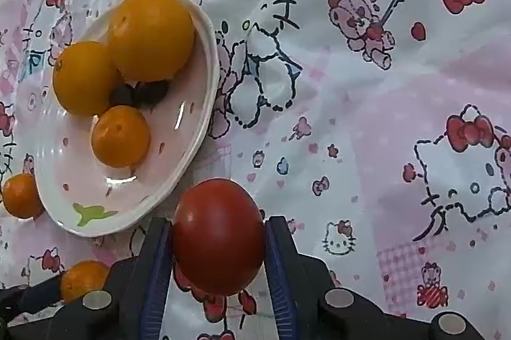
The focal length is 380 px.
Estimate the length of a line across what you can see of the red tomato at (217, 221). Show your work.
Real size ~ 3.9 cm
Edge pixels: (216, 178), (220, 294)
Size in the image = sqrt((220 - 216)**2 + (294 - 178)**2) = 116 px
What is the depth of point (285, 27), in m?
0.222
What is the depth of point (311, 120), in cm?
19.7
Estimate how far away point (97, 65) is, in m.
0.286
